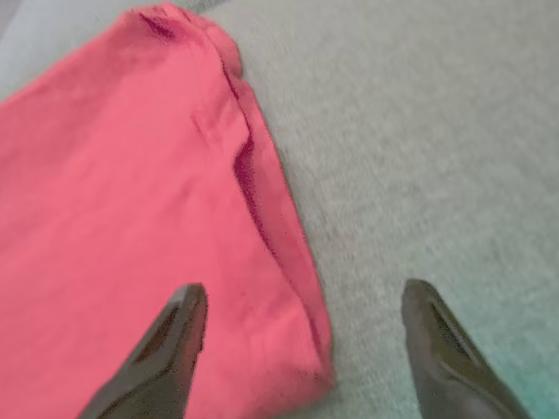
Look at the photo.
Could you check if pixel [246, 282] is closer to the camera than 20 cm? yep
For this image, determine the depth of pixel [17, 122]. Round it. 24 cm.
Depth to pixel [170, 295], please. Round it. Depth: 14 cm.
